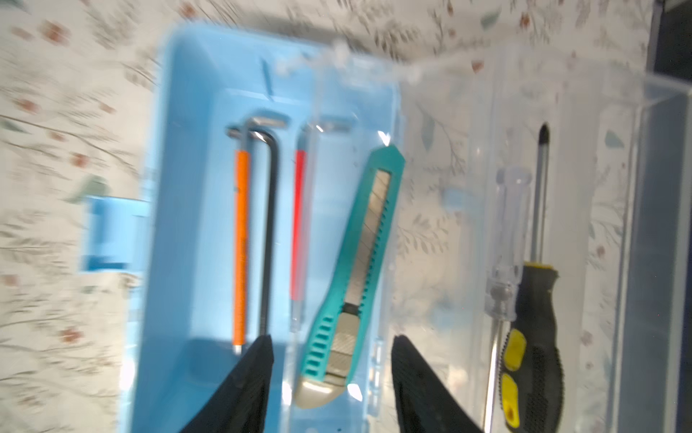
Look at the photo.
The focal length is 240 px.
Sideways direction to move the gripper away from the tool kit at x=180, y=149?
right

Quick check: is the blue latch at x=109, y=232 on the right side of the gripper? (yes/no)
No.

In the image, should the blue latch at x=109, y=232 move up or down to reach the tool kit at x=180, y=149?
up

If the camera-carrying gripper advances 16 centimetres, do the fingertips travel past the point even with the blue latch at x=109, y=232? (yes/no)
Yes.

